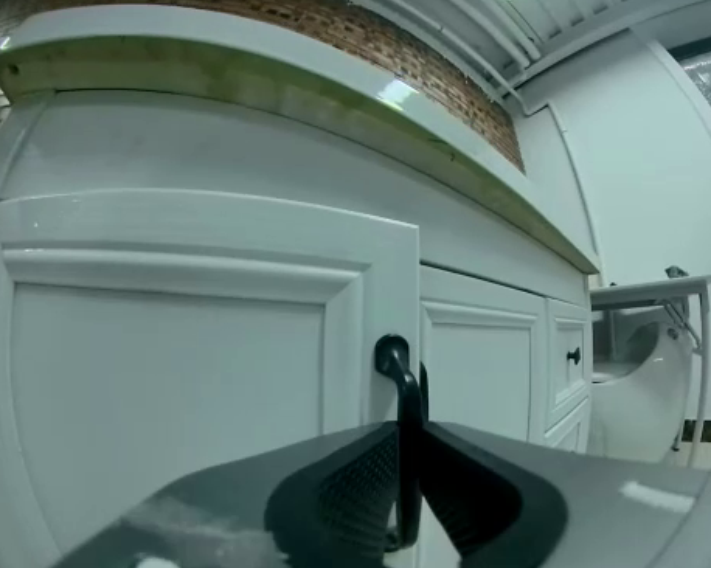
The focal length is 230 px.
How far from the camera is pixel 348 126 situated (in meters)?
0.168

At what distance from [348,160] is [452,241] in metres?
0.123

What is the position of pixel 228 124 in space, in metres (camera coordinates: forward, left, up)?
(0.140, 0.089, 0.108)

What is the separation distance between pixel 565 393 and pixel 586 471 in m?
0.457

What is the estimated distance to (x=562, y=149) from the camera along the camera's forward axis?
1086 mm

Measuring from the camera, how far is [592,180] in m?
0.926

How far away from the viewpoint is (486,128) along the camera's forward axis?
1176mm

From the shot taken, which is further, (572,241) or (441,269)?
(572,241)

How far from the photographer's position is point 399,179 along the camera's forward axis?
199 millimetres

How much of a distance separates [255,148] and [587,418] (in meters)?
0.817

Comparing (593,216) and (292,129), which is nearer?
(292,129)

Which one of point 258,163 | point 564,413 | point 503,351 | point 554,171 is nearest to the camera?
point 258,163

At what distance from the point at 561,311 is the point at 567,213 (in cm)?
129.6

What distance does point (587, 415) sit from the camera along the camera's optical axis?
14.34 inches

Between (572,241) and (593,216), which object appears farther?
(593,216)

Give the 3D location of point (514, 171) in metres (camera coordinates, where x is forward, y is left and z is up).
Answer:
(0.233, -0.188, 0.144)

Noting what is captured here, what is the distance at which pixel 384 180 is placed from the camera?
191mm

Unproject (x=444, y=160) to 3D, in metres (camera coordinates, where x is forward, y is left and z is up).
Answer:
(0.195, -0.079, 0.117)

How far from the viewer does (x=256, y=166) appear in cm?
14.6

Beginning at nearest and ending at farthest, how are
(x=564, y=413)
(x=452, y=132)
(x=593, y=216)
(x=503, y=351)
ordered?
(x=452, y=132) → (x=503, y=351) → (x=564, y=413) → (x=593, y=216)

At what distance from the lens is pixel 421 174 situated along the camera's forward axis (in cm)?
21.3

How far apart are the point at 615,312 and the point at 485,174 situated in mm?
1380

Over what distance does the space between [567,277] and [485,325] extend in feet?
1.125
